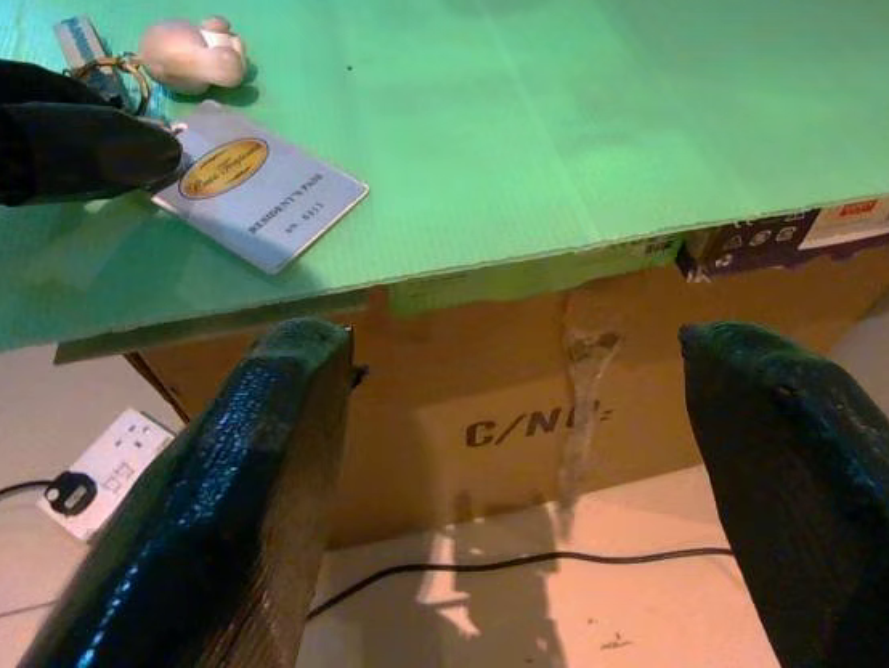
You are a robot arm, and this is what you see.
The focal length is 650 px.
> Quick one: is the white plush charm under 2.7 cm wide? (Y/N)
N.
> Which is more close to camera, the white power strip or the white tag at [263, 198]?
white tag
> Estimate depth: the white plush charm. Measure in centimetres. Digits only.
23.5
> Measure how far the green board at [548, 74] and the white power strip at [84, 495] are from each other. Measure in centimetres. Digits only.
67.8
